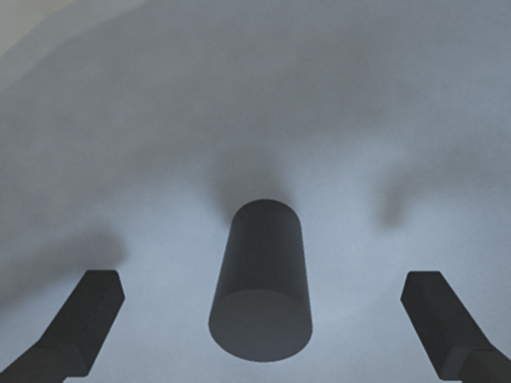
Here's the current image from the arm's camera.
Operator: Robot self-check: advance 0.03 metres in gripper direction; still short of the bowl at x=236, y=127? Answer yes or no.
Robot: no
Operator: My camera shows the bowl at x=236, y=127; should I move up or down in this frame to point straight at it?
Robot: up
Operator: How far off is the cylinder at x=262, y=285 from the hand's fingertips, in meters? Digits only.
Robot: 0.025
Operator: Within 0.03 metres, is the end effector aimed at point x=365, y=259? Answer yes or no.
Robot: no
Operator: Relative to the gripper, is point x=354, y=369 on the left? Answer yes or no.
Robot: no
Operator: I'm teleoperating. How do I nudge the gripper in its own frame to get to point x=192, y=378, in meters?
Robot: left: 0.030, down: 0.063 and forward: 0.007
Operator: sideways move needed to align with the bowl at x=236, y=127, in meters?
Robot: left: 0.008
